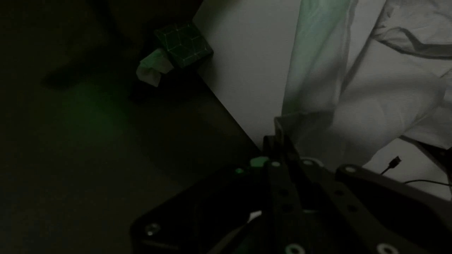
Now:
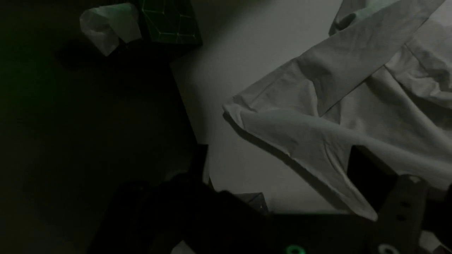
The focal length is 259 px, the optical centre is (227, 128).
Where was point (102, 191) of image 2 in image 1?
[186, 170]
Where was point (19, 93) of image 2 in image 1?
[122, 129]
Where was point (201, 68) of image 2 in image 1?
[218, 68]
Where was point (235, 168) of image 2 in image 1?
[267, 129]
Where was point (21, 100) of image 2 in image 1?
[124, 133]
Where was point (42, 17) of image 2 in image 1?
[113, 79]
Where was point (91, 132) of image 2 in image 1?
[167, 138]
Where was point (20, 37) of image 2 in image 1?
[108, 97]
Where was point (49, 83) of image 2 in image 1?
[133, 117]
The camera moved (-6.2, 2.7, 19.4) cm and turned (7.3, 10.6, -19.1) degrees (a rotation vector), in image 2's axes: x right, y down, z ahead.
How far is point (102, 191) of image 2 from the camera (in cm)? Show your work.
Same point in image 1: (186, 170)
Lens distortion: small
Without the rotation = (186, 170) rotated by (-7.3, -10.6, 19.1) degrees = (115, 182)
Parallax in x = 115 − 102 = 13 px
Pixels from centre = 115 − 227 = -112 px
Depth = (focal length × move right − pixels from centre × move ahead) / parallax = (259 × (-6.2) − (-112) × 19.4) / 13 = (-1605.8 − (-2172.8)) / 13 = 567 / 13 = 43.6 cm
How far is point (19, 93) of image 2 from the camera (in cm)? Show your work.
Same point in image 1: (122, 129)
Lens distortion: small
Without the rotation = (122, 129) rotated by (-7.3, -10.6, 19.1) degrees = (62, 117)
Parallax in x = 62 − 19 = 43 px
Pixels from centre = 62 − 227 = -165 px
Depth = (focal length × move right − pixels from centre × move ahead) / parallax = (259 × (-6.2) − (-165) × 19.4) / 43 = (-1605.8 − (-3201)) / 43 = 1595.2 / 43 = 37.1 cm
